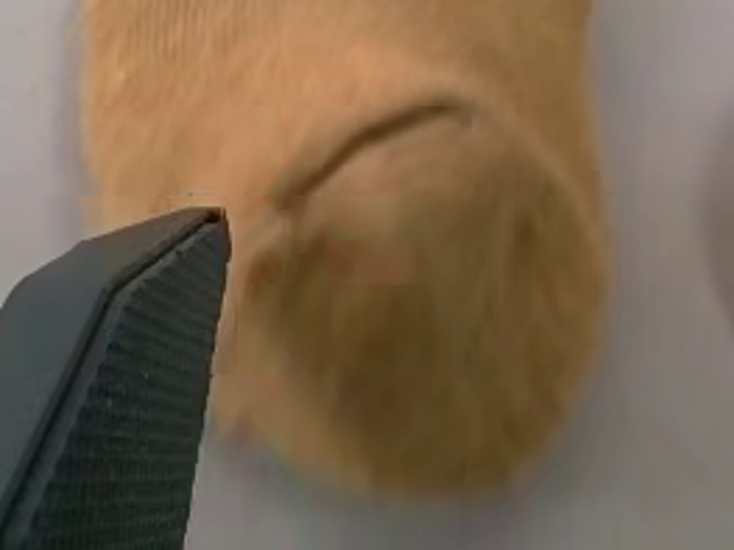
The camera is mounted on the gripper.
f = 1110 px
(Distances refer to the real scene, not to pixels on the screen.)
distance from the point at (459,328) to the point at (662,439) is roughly 3.5 centimeters
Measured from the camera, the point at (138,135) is 13.4 centimeters away.
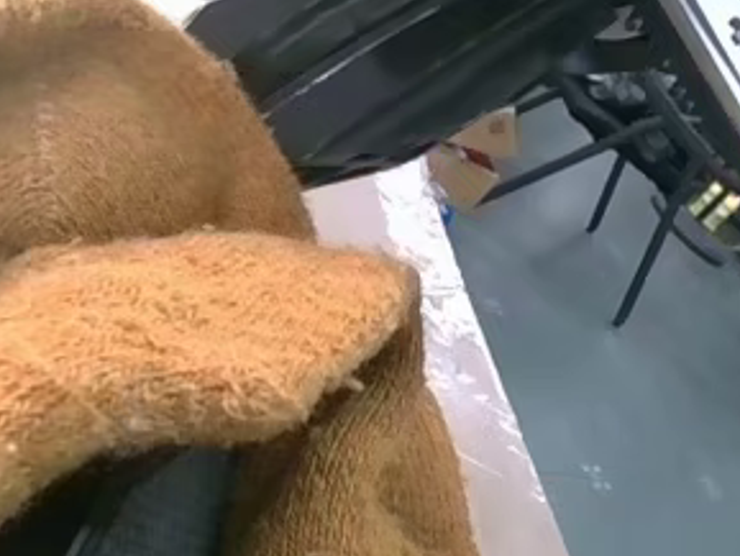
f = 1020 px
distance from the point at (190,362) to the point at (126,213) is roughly 3.0 centimeters
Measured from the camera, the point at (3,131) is 9.1 centimeters away.
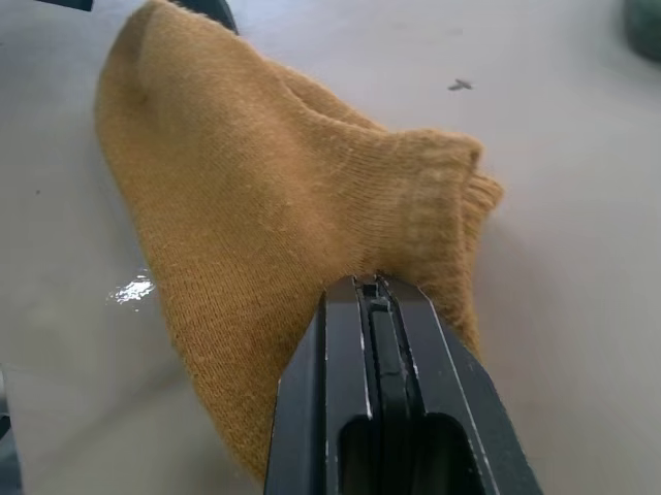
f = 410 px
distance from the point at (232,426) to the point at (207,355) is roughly 1.6 centimeters
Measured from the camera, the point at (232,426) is 8.5 centimeters away.
